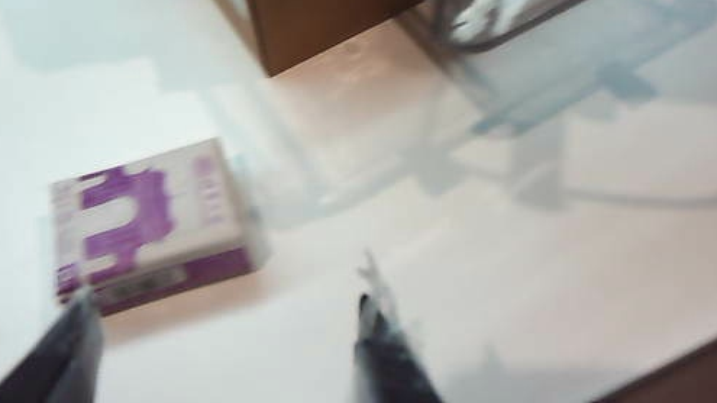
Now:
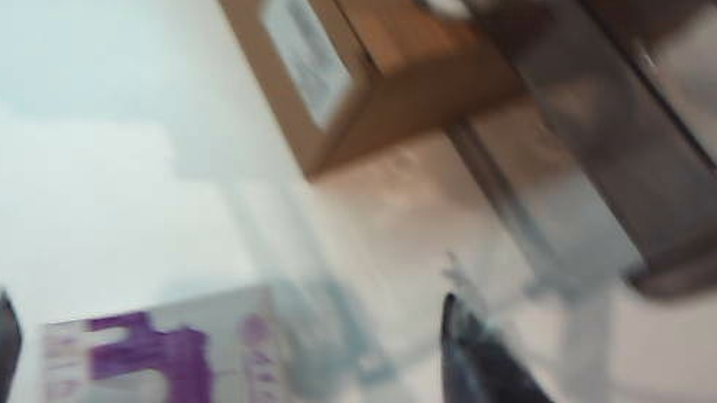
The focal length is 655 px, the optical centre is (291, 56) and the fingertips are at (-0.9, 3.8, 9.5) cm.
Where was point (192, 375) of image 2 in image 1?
[154, 198]
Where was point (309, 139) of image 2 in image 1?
[249, 34]
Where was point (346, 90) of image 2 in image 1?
out of view
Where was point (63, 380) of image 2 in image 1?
[63, 213]
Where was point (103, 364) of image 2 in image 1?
[90, 199]
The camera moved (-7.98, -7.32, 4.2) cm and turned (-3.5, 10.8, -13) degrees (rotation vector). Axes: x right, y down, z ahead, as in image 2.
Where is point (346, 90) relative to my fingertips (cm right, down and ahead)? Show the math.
Match in image 1: out of view, so can't triangulate
Depth ≈ 23.6 cm
Right of the camera = (x - centre x) · depth / focal length = (346 - 291) · 23.6 / 655 = 2.0 cm
Down from the camera = (y - centre y) · depth / focal length = (90 - 56) · 23.6 / 655 = 1.2 cm
From the fingertips = (right, down, depth) - fingertips = (2.0, 1.2, 23.6) - (-0.9, 3.8, 9.5) = (2.9, -2.6, 14.1) cm
Between the fingers? no
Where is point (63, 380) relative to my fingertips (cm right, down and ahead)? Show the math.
Match in image 1: (63, 213)
Lens distortion: small
With the camera's turn undone = (63, 213) rotated by (3.5, -10.8, 13) degrees = (-111, 110)
Disparity in y = 110 - 380 = -270 px
Pixels from centre = 110 - 56 = 54 px
Depth = (focal length · move down - pixels from centre · move ahead) / disparity = (655 · (-7.32) - 54 · 4.2) / (-270) = (-4794.6 - 226.8) / (-270) = -5021.4 / (-270) = 18.6 cm
Right of the camera = (x - centre x) · depth / focal length = (63 - 291) · 18.6 / 655 = -6.5 cm
Down from the camera = (y - centre y) · depth / focal length = (380 - 56) · 18.6 / 655 = 9.2 cm
From the fingertips = (right, down, depth) - fingertips = (-6.5, 9.2, 18.6) - (-0.9, 3.8, 9.5) = (-5.6, 5.4, 9.1) cm
Between the fingers? no
